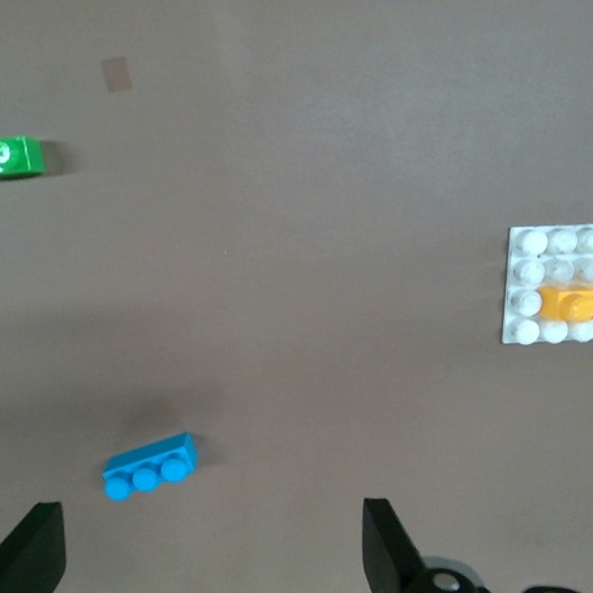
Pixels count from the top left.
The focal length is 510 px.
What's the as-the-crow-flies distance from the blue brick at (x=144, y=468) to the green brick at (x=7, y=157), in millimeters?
329 millimeters
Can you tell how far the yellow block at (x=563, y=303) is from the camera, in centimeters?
50.4 centimeters
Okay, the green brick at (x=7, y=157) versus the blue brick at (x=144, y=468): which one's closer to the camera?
the green brick
